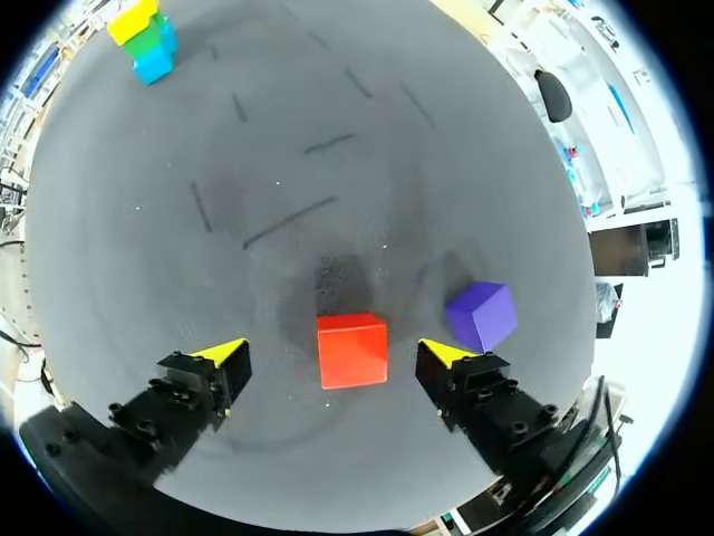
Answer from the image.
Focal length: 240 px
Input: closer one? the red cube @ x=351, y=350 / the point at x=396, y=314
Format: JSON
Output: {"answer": "red cube @ x=351, y=350"}
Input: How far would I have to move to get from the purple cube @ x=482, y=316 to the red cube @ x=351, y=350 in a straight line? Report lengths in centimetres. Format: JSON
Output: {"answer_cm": 6.9}
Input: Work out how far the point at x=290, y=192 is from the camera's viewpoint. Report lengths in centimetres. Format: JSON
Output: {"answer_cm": 12.7}
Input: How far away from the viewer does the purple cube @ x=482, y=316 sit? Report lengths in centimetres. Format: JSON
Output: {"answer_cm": 10.4}
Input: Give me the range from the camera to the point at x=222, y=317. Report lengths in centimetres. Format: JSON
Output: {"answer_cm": 12.1}
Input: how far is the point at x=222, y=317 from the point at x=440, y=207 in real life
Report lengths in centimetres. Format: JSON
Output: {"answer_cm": 14.7}
